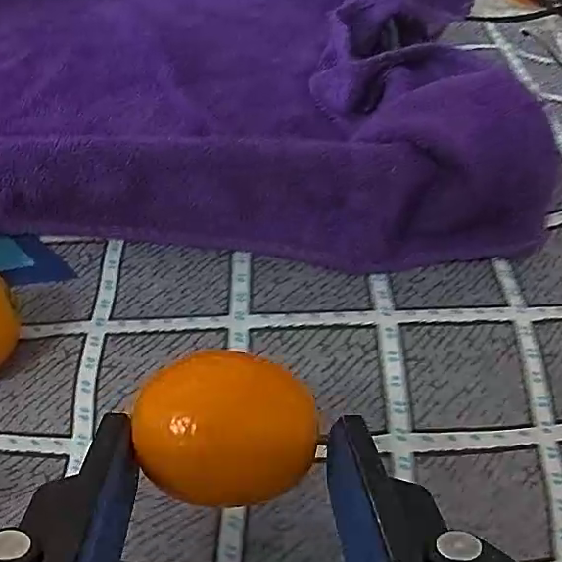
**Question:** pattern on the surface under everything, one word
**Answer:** Grid

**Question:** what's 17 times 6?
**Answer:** 102

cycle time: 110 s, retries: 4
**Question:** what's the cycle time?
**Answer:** 110 s

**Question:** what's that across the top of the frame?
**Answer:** a purple towel

**Question:** 6 cm wide hole, the smooth oval orange fruit @ column 227, row 430 pass or not
Answer yes or no.
**Answer:** yes

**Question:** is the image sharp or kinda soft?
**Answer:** It's a bit soft and grainy, but the main objects are still clear.

